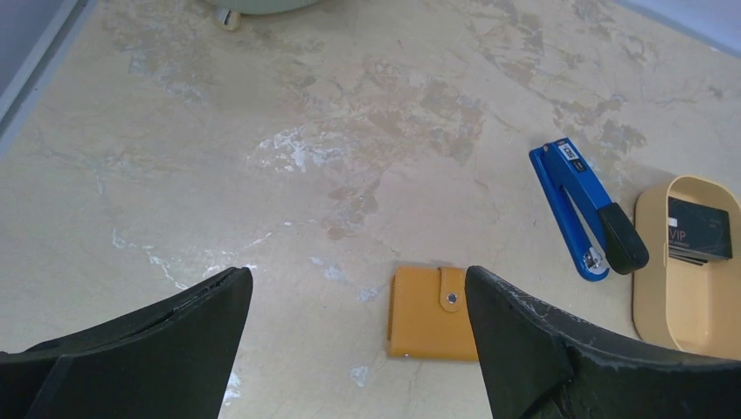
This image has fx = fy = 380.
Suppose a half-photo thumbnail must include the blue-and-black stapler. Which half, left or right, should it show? right
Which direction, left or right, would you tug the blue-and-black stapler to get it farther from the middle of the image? right
